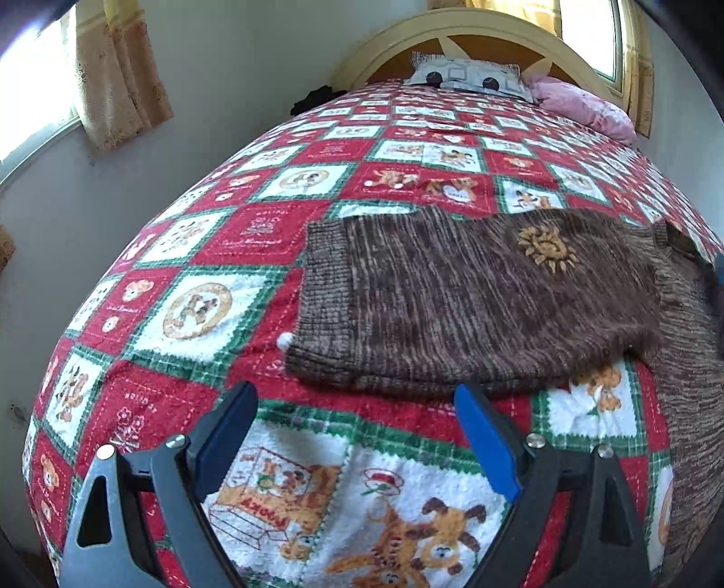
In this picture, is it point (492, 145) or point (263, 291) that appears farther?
point (492, 145)

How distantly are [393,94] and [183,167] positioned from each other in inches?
35.98

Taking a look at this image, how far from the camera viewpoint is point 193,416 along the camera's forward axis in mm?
116

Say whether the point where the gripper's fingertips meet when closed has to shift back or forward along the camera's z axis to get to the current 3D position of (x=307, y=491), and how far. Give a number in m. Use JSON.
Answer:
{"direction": "back", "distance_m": 0.036}

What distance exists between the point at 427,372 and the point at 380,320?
36 millimetres

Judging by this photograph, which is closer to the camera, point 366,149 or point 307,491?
point 307,491

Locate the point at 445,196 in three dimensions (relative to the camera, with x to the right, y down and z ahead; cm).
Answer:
(8.7, -10.5, 23.5)

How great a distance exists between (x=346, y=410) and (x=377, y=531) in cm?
5.6

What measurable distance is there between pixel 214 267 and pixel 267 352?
0.315 feet

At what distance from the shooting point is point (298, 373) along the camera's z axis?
122 mm

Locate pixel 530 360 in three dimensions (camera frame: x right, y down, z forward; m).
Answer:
(0.089, 0.026, 0.117)

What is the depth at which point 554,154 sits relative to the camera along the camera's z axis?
320 millimetres

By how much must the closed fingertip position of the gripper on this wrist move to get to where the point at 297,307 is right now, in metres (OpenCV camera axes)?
(-0.032, -0.035, 0.026)

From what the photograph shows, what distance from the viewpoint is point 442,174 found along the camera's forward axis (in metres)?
0.265

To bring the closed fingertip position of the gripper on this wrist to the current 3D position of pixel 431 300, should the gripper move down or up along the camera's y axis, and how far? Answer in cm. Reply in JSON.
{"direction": "up", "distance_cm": 3.9}

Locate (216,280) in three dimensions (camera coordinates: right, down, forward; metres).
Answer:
(-0.098, -0.020, 0.180)

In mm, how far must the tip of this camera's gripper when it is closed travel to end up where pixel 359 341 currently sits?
19

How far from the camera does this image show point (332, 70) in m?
1.189

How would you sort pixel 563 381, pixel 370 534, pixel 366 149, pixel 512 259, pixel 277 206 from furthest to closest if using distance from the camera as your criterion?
pixel 366 149, pixel 277 206, pixel 512 259, pixel 563 381, pixel 370 534

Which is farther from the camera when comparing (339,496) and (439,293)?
(439,293)

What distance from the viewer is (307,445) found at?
0.107 m

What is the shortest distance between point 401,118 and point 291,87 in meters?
1.371

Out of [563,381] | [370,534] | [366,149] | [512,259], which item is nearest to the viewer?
[370,534]

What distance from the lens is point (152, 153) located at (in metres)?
0.759

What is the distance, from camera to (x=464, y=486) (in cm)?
9.0

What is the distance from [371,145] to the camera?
0.332 metres

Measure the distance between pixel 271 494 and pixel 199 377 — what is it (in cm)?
7.3
